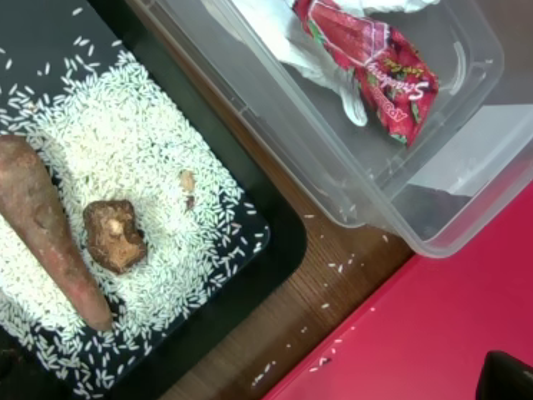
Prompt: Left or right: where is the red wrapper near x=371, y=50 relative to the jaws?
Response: right

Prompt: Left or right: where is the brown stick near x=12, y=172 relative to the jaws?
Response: left

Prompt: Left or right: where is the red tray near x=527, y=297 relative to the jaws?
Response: right

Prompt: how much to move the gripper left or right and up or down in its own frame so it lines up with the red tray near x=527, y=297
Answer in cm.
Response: right 23.2 centimetres and down 16.7 centimetres

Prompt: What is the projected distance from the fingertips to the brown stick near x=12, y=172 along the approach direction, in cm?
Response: about 15.4 centimetres

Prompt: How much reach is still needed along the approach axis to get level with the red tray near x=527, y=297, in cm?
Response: about 25.1 centimetres

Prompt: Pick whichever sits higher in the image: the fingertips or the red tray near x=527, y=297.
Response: the red tray near x=527, y=297

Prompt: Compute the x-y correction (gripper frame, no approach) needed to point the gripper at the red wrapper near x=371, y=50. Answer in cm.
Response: right 7.5 centimetres and up 3.3 centimetres

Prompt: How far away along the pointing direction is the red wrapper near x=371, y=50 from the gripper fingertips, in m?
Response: about 0.243 metres

